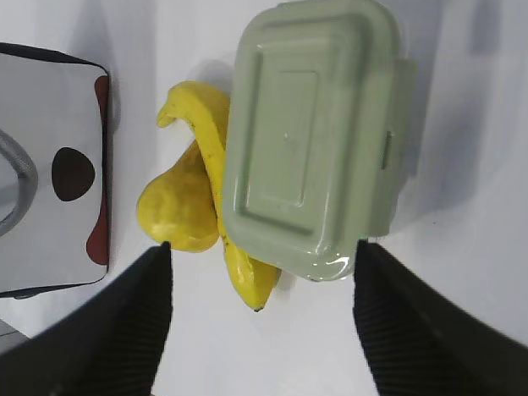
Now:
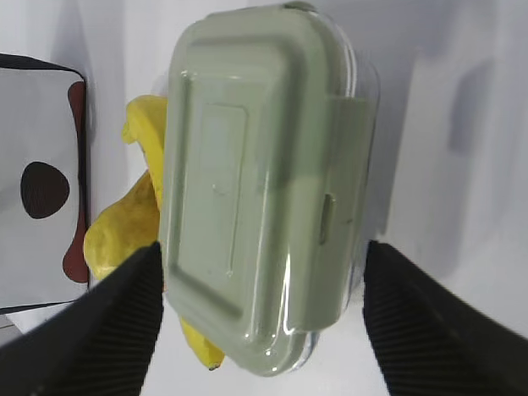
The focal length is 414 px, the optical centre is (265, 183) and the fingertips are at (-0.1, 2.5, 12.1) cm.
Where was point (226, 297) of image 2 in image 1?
[296, 223]
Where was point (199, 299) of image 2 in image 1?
[268, 230]
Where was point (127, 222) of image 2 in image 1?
[181, 185]
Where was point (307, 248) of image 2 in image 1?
[374, 170]
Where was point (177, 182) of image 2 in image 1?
[246, 138]
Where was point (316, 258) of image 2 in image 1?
[379, 179]
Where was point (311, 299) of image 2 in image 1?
[374, 213]
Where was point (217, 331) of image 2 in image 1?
[285, 253]
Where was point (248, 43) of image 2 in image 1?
[322, 22]
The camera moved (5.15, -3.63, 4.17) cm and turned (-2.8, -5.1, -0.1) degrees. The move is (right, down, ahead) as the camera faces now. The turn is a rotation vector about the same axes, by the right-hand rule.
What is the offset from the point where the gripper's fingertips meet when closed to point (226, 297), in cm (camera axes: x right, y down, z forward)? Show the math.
Same point in image 1: (296, 223)
Lens distortion: small
With the camera's turn undone = (296, 223) rotated by (2.8, 5.1, 0.1) degrees = (333, 203)
Parallax in x = 333 - 226 = 107 px
Pixels from centre = 333 - 265 = 68 px
Depth = (focal length · move right - pixels from centre · move ahead) / parallax = (414 · 5.15 - 68 · 4.17) / 107 = (2132.1 - 283.56) / 107 = 1848.54 / 107 = 17.3 cm
Right of the camera = (x - centre x) · depth / focal length = (226 - 265) · 17.3 / 414 = -1.6 cm
Down from the camera = (y - centre y) · depth / focal length = (297 - 183) · 17.3 / 414 = 4.8 cm
From the fingertips = (right, down, depth) - fingertips = (-1.6, 4.8, 17.3) - (-0.1, 2.5, 12.1) = (-1.5, 2.3, 5.2) cm
Between the fingers? no
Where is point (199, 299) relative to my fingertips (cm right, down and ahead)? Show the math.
Same point in image 1: (268, 230)
Lens distortion: small
With the camera's turn undone = (268, 230) rotated by (2.8, 5.1, 0.1) degrees = (305, 210)
Parallax in x = 305 - 199 = 106 px
Pixels from centre = 305 - 265 = 40 px
Depth = (focal length · move right - pixels from centre · move ahead) / parallax = (414 · 5.15 - 40 · 4.17) / 106 = (2132.1 - 166.8) / 106 = 1965.3 / 106 = 18.5 cm
Right of the camera = (x - centre x) · depth / focal length = (199 - 265) · 18.5 / 414 = -2.9 cm
Down from the camera = (y - centre y) · depth / focal length = (299 - 183) · 18.5 / 414 = 5.2 cm
From the fingertips = (right, down, depth) - fingertips = (-2.9, 5.2, 18.5) - (-0.1, 2.5, 12.1) = (-2.8, 2.7, 6.4) cm
Between the fingers? no
